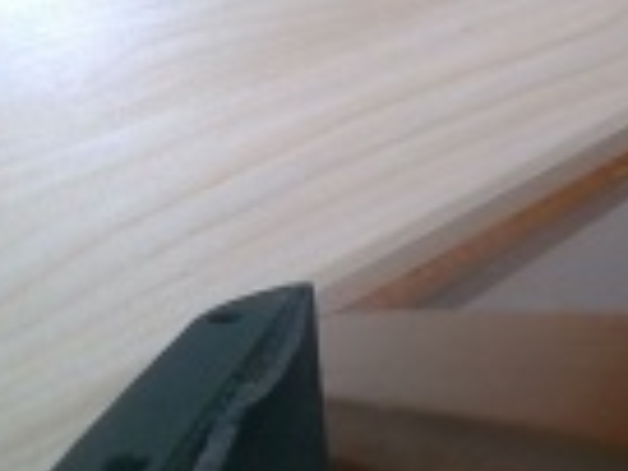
Operator: What's the camera depth reading for the point at (279, 205)?
[A] 27.5 centimetres [B] 5.7 centimetres [C] 12.5 centimetres [D] 2.6 centimetres
Robot: A
Operator: how far apart the point at (62, 177) and the point at (103, 205)
Robot: 1.4 centimetres.
Operator: Give me the depth of the point at (136, 219).
[A] 16.9 centimetres [B] 26.8 centimetres
Robot: B
Operator: How far into the scene is the point at (62, 177), counting from the camera?
[A] 27.5 centimetres [B] 57.0 centimetres [C] 118.0 centimetres
Robot: A
Operator: What's the camera depth reading for the point at (607, 39)?
[A] 17.5 centimetres [B] 33.9 centimetres
Robot: B
Operator: Along the viewing direction, how far away is the point at (103, 205)?
[A] 27.0 centimetres [B] 51.6 centimetres
Robot: A
